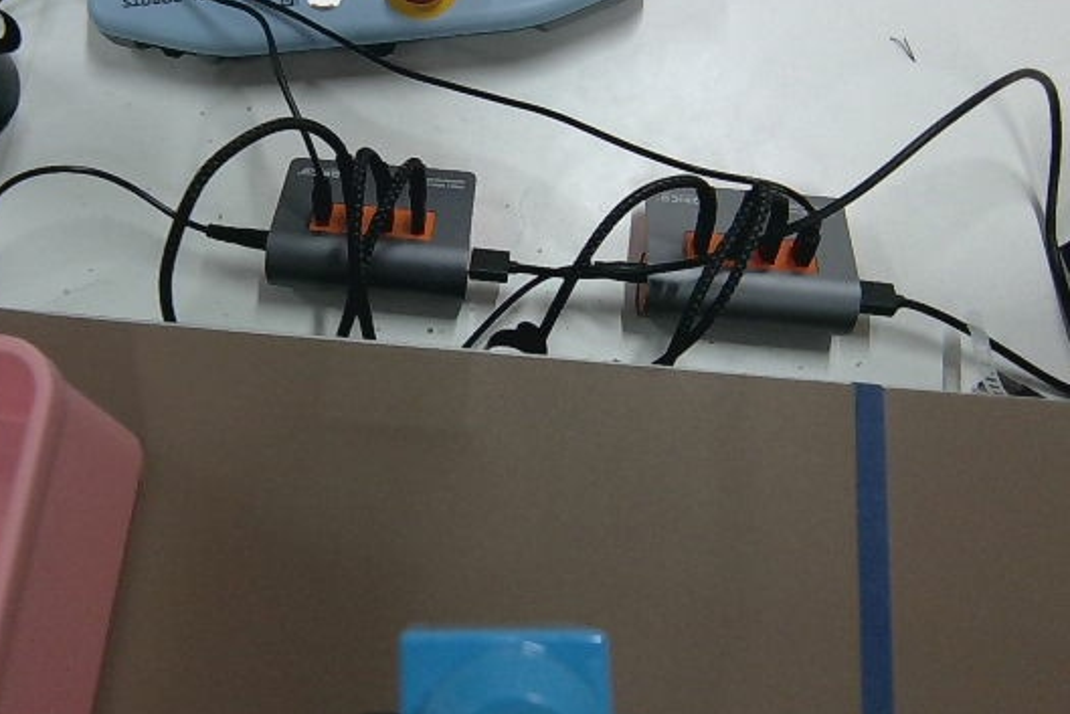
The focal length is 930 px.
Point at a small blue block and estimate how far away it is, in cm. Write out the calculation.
Pixel: (504, 686)
Opposite edges: (399, 690), (611, 690)
Size in the image = 611 - 399 = 212 px
True size ≈ 3.2 cm
Depth = focal length · true size / size in the image = 930 · 3.2 / 212 = 14.0 cm
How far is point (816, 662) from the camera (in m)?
0.301
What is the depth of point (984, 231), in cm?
46.1
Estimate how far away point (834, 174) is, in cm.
47.4
